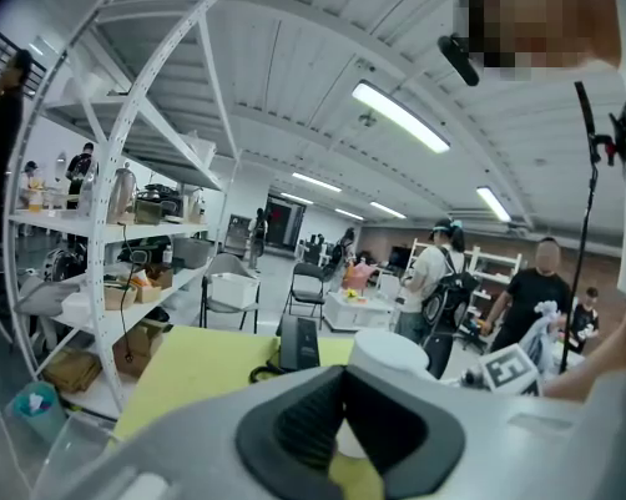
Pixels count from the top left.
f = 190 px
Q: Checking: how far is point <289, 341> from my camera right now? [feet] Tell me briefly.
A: Looks like 1.7 feet.
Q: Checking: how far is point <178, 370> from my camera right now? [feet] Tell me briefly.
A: Looks like 1.2 feet.
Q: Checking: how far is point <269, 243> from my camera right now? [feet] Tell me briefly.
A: Looks like 17.1 feet.
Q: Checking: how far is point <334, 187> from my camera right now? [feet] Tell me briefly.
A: Looks like 15.0 feet.
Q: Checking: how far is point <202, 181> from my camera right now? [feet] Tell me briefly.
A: Looks like 5.5 feet.
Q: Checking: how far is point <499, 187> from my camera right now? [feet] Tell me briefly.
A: Looks like 7.4 feet.
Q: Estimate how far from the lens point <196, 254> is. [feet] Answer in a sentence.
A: The camera is 5.5 feet from point <196, 254>.
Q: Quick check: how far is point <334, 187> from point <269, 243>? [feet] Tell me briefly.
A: Best guess: 7.5 feet.
